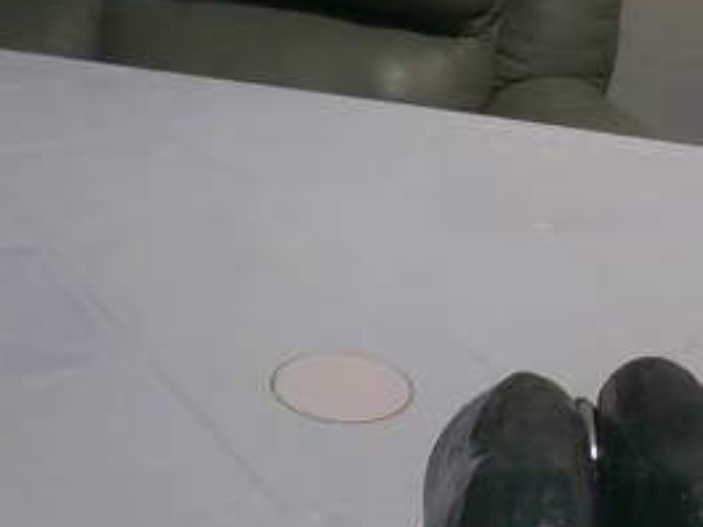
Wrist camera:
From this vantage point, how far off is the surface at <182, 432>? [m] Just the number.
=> 0.337
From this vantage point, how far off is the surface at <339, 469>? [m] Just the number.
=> 0.324
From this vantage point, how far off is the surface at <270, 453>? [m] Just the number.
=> 0.329
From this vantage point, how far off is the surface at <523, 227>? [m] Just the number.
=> 0.548
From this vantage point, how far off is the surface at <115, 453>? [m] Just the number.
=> 0.324
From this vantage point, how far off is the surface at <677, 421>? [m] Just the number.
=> 0.079
